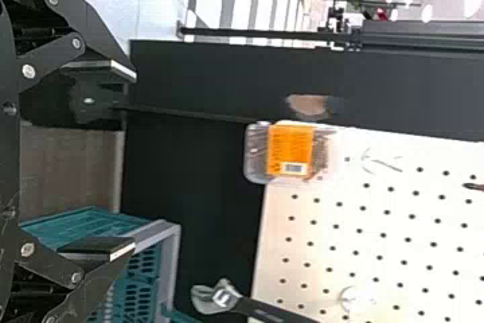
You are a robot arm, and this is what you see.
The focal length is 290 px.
**I need the width of the orange label. Use mm.**
~43 mm

**Report the point-to-point distance between the orange label at pixel column 289, row 150 and the dark-handled metal adjustable wrench at pixel column 222, row 298. Use mm.**
~177 mm

